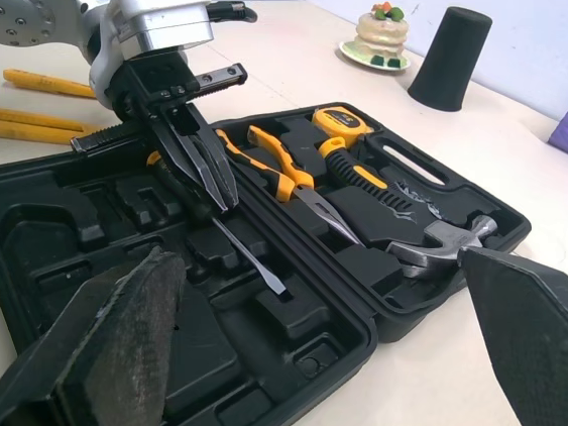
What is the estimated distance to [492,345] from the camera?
8.4 cm

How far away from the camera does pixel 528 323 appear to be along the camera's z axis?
0.231 ft

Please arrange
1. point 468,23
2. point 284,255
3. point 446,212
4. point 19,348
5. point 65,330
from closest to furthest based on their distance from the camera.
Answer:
point 65,330
point 19,348
point 284,255
point 446,212
point 468,23

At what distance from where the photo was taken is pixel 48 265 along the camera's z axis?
0.729ft

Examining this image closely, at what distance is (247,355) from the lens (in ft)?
0.645

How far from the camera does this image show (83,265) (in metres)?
0.228

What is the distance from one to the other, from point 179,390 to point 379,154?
0.855 ft

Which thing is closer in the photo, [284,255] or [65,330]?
[65,330]

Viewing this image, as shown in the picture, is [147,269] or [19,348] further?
[19,348]

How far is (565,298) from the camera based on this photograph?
0.211ft

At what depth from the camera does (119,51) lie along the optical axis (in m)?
0.233

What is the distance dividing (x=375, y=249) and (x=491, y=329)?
0.568ft

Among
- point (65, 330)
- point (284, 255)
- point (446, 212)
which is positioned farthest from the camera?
point (446, 212)

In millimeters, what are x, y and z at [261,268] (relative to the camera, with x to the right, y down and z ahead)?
(-13, 32, 233)

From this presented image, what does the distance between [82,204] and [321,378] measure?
17.9 cm

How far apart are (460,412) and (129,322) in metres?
0.202

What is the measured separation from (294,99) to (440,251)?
11.53 inches

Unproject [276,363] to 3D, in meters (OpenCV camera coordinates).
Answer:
(-0.004, 0.075, 0.196)

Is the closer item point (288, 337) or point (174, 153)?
point (288, 337)

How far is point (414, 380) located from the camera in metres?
0.213

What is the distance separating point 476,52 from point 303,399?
1.688ft

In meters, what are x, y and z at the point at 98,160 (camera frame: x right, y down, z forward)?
(-0.130, -0.037, 0.281)

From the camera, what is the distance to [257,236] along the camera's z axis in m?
0.253
